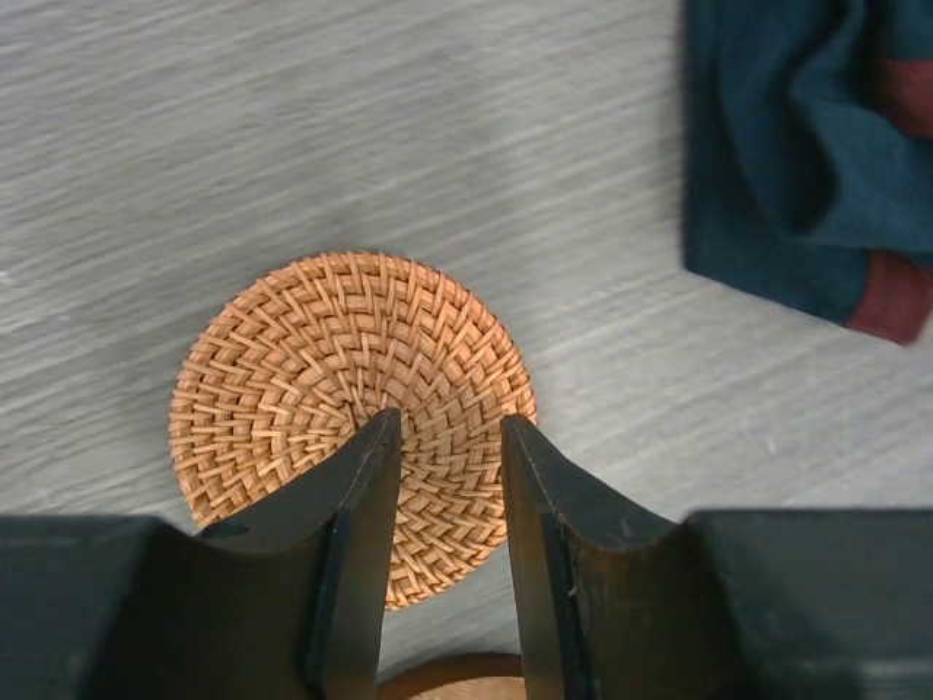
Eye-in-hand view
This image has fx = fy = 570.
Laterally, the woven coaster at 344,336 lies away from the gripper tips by 1.0 inches to the left.
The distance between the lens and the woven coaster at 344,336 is 5.6 inches.
